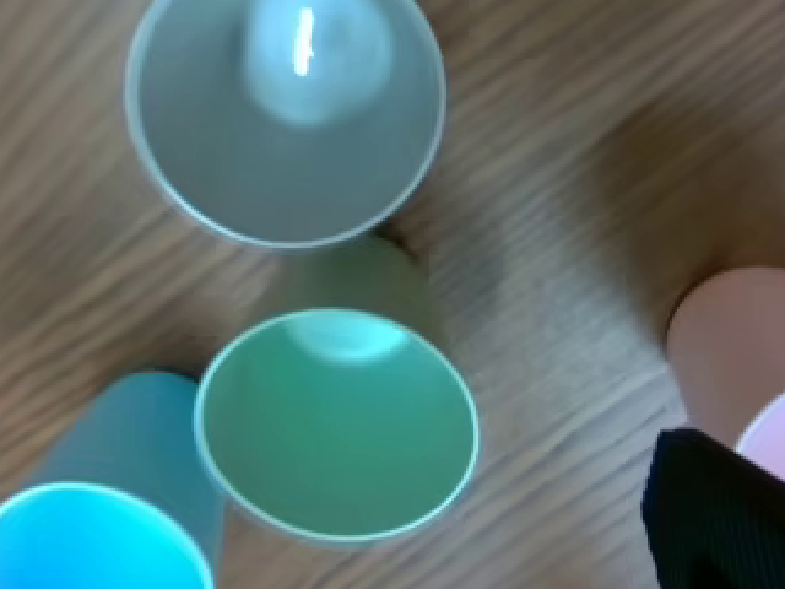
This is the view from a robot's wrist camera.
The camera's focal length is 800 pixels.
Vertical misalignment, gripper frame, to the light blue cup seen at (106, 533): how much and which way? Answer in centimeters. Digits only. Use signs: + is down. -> 17.0
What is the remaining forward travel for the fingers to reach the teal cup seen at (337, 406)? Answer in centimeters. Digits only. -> 14.8
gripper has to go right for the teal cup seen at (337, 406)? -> yes
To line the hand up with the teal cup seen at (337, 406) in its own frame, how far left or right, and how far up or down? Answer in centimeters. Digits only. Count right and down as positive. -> (1.0, 11.4)
